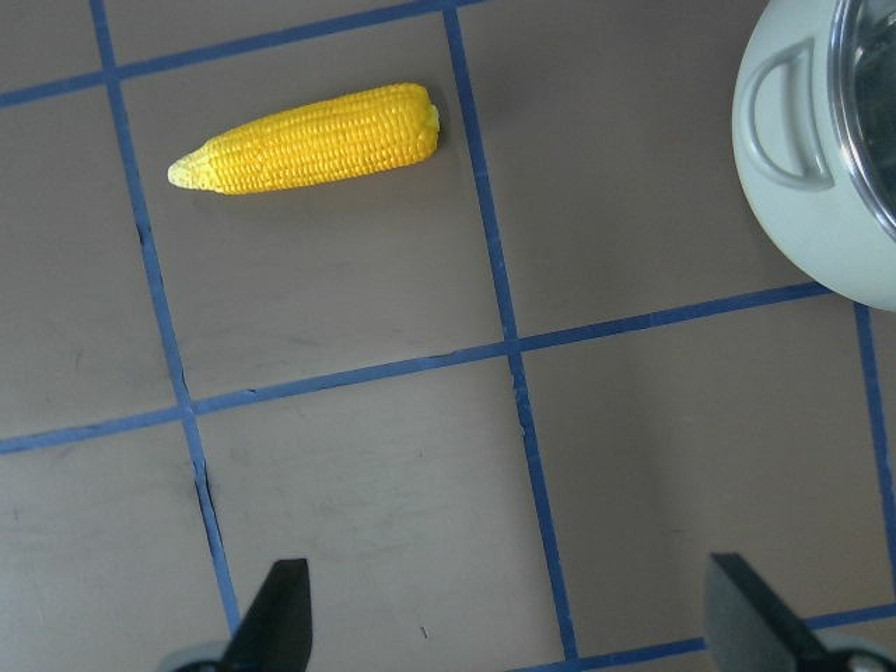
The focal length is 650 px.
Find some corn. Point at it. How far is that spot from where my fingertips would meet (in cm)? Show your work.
Where the fingertips would meet: at (501, 570), depth ~ 16.0 cm
Corn: at (378, 129), depth ~ 40.7 cm
Ahead = object depth - fingertip depth = 40.7 - 16.0 = 24.7 cm
Right of the fingertips ~ -5.9 cm
Down from the fingertips ~ -18.7 cm
Distance = sqrt(ahead**2 + right**2 + down**2) = sqrt(24.7**2 + (-5.9)**2 + (-18.7)**2) = 31.5 cm
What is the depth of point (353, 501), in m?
0.47
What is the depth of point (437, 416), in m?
0.47
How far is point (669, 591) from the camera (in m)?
0.47
